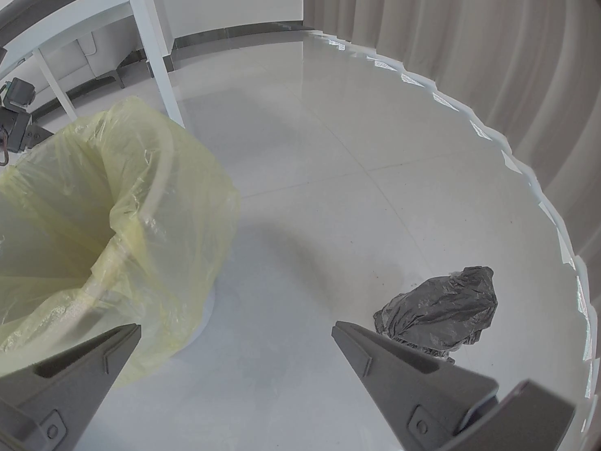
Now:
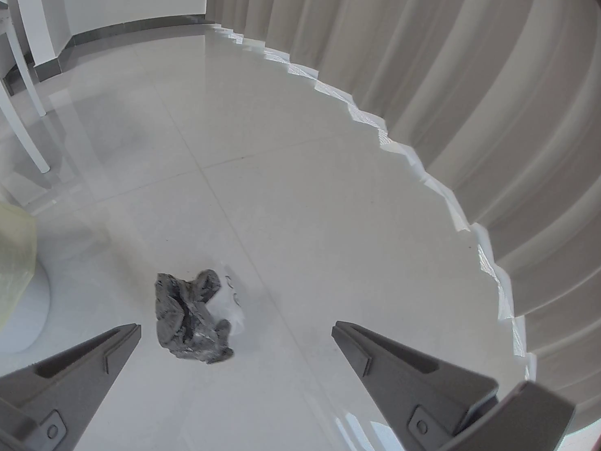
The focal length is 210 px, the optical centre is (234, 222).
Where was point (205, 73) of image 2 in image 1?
[328, 78]
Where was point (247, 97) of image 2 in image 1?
[379, 103]
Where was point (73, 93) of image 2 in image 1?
[194, 88]
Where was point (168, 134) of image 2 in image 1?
[319, 132]
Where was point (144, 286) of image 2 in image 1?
[332, 289]
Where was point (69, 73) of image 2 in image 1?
[178, 72]
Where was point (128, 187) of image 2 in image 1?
[294, 181]
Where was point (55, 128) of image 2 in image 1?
[184, 117]
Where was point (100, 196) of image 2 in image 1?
[262, 187]
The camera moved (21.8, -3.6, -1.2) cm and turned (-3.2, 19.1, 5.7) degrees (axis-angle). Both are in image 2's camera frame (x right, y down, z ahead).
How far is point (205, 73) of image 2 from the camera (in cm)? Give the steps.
Same point in image 1: (328, 78)
Lens distortion: too large to triangulate
Estimated depth ≈ 86.1 cm
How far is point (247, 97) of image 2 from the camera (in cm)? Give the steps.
Same point in image 1: (379, 103)
Lens distortion: too large to triangulate
Estimated depth ≈ 75.8 cm
